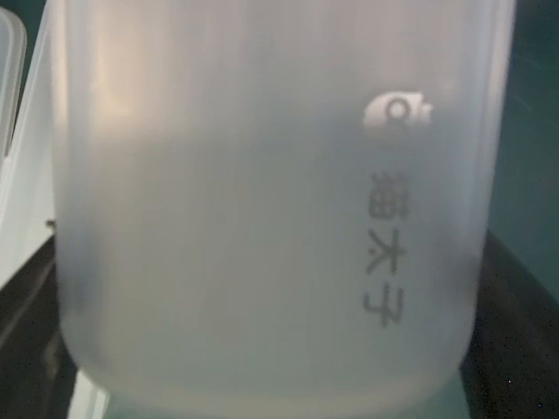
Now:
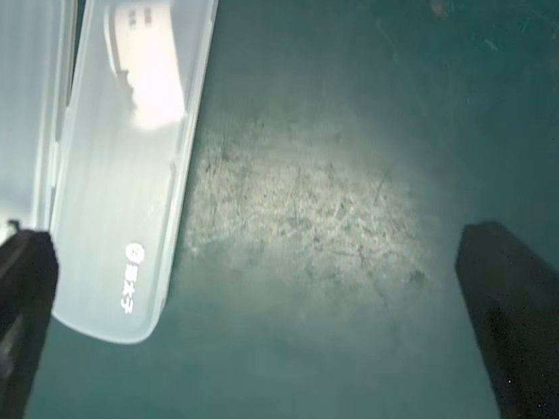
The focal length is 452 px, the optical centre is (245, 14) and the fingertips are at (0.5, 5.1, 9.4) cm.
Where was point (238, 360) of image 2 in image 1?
out of view
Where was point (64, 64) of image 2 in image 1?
[6, 108]
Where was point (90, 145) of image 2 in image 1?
[29, 201]
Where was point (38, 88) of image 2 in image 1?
out of view
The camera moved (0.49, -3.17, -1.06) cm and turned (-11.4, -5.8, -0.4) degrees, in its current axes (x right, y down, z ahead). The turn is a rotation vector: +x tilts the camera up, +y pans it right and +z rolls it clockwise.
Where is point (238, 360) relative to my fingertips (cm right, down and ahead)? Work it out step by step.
In image 1: out of view, so can't triangulate
Depth ~ 27.1 cm
Right of the camera ~ -0.4 cm
Down from the camera ~ 19.4 cm
Offset = (right, down, depth) - fingertips = (-0.4, 19.4, 27.1) - (0.5, 5.1, 9.4) = (-0.9, 14.3, 17.7) cm
Between the fingers? no
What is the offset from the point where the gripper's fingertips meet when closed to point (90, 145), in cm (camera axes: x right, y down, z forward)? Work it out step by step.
In image 1: (29, 201)
Lens distortion: small
With the camera's turn undone = (29, 201) rotated by (11.4, 5.8, 0.4) degrees = (92, 96)
Parallax in y = 96 - 145 = -49 px
Pixels from centre = 96 - 14 = 82 px
Depth = (focal length * move down - pixels from centre * move ahead) / parallax = (452 * (-3.17) - 82 * (-1.06)) / (-49) = (-1432.84 - (-86.92)) / (-49) = -1345.92 / (-49) = 27.5 cm
Right of the camera ~ -9.5 cm
Down from the camera ~ 7.5 cm
Offset = (right, down, depth) - fingertips = (-9.5, 7.5, 27.5) - (0.5, 5.1, 9.4) = (-10.0, 2.4, 18.1) cm
Between the fingers? no
